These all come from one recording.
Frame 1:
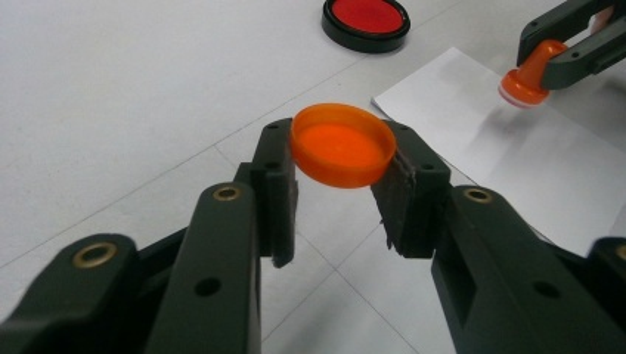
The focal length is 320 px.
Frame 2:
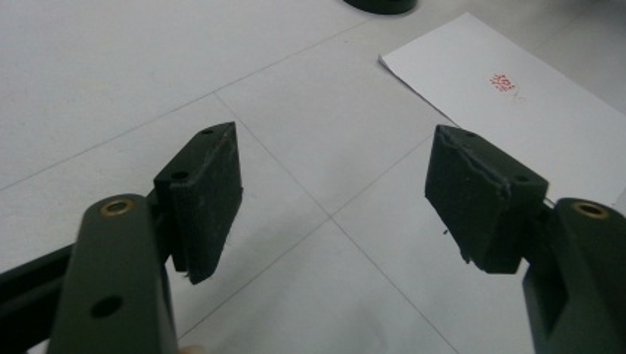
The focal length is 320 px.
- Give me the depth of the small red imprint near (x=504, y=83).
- 8.2 inches.
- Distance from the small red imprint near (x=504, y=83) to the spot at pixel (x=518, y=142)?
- 2.0 inches.
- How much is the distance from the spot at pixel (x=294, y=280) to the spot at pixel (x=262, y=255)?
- 0.6 inches.
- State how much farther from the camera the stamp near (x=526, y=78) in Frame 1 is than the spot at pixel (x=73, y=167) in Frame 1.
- 1.0 inches.
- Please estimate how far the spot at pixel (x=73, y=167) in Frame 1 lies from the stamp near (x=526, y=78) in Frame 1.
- 9.7 inches.
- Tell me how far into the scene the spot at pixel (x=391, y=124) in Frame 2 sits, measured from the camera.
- 6.9 inches.
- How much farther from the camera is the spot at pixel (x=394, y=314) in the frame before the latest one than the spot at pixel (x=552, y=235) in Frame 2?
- 2.8 inches.
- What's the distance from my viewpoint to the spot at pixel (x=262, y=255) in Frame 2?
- 5.0 inches.
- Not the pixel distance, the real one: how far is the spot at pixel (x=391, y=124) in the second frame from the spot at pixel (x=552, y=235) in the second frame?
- 4.6 inches.
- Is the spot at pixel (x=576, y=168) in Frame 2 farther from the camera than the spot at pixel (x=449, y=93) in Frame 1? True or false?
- False.
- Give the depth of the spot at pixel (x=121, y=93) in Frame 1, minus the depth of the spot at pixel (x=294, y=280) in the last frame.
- 2.4 inches.
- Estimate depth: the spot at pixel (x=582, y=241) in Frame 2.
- 2.3 inches.
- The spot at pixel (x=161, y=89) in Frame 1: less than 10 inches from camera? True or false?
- True.
